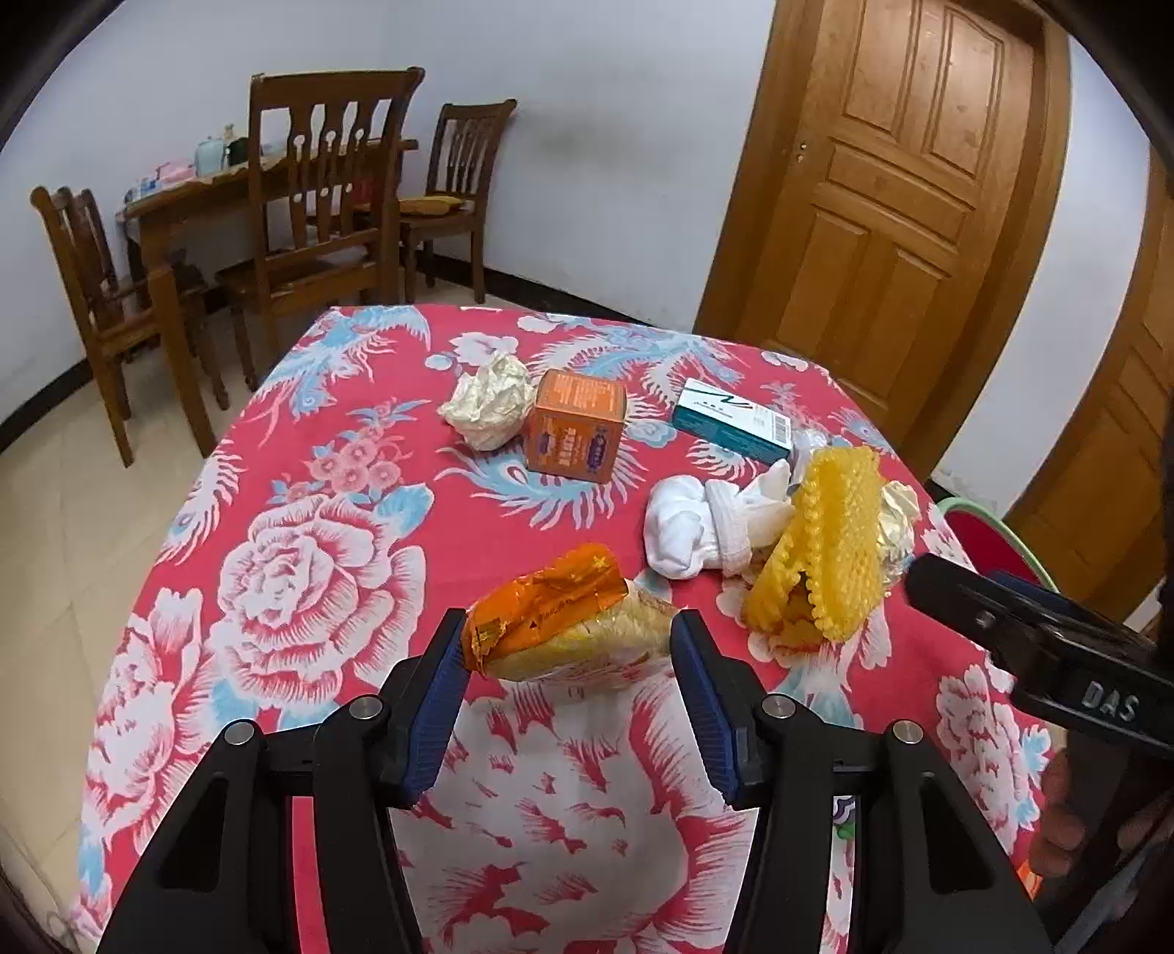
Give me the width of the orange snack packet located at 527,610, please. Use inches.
0.6 inches
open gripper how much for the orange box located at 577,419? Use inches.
1.9 inches
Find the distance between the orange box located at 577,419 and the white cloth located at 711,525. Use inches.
3.4 inches
